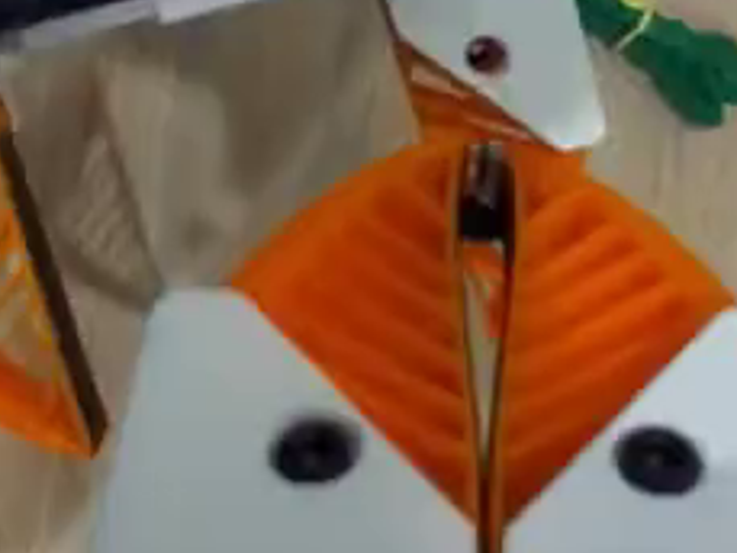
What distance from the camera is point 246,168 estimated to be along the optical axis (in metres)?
0.443

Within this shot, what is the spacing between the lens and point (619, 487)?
135 millimetres

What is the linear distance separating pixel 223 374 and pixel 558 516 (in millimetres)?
47

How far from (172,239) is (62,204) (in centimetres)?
4.2

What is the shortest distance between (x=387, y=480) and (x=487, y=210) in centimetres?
5.9

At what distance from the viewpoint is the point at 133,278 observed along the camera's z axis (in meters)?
0.450

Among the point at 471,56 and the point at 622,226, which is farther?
the point at 471,56

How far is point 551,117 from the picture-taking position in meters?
0.262

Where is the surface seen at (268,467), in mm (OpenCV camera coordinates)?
(-11, 22, 140)

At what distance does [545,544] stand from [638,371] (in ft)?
0.118

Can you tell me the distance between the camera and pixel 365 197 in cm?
17.9

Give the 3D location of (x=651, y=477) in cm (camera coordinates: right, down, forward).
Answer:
(3.3, 2.3, 13.8)

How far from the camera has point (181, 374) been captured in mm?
154

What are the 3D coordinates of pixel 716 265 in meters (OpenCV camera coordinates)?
(0.139, -0.004, 0.464)

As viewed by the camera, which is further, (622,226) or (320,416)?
(622,226)

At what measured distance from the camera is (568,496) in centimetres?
13.3

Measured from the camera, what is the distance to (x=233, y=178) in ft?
1.454

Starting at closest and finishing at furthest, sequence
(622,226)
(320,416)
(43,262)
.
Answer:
(320,416)
(622,226)
(43,262)

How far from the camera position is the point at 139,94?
0.434 m

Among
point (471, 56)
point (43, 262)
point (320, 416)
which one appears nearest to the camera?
point (320, 416)

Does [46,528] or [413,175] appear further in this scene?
[46,528]

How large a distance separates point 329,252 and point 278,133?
274mm

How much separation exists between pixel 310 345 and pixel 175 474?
29 mm
